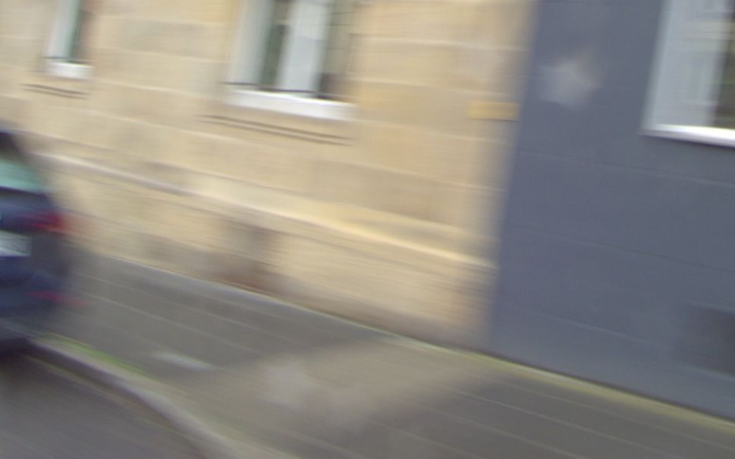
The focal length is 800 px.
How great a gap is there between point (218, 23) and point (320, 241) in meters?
2.79

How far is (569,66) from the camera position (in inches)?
248

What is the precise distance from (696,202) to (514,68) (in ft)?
6.02

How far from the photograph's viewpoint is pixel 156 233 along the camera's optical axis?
8997mm

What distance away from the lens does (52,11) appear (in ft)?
35.1

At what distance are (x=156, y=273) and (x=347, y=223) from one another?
2.47 metres

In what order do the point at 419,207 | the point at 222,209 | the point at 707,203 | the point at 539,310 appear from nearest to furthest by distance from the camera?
the point at 707,203 < the point at 539,310 < the point at 419,207 < the point at 222,209

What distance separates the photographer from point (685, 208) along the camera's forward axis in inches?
225

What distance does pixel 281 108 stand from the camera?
27.6 feet

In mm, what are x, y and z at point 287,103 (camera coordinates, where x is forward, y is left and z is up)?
(8420, 837, 1280)

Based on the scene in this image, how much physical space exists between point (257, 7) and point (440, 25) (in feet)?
8.54

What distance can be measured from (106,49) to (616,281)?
678 centimetres

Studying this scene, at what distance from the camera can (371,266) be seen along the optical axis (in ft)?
23.8

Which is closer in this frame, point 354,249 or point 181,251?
point 354,249

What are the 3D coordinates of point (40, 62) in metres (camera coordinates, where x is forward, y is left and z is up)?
(10.72, 4.30, 2.14)

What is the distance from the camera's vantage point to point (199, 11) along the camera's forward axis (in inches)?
350

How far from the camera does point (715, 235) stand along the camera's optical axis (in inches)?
221

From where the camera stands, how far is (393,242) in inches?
283

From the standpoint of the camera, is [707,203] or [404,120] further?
[404,120]

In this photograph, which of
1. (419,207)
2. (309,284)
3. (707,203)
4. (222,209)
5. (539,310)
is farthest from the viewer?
(222,209)

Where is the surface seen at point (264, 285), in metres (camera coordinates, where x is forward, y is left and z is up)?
(8.08, 1.01, -0.53)

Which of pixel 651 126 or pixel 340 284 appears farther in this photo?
pixel 340 284

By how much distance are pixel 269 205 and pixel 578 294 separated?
3.31 meters
